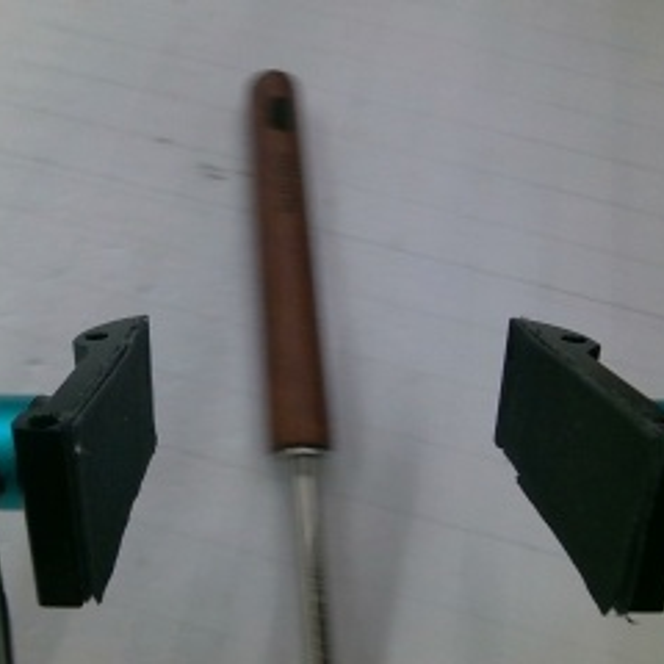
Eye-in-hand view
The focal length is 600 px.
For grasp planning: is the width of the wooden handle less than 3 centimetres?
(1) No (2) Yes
(2)
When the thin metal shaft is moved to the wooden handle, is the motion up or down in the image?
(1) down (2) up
(2)
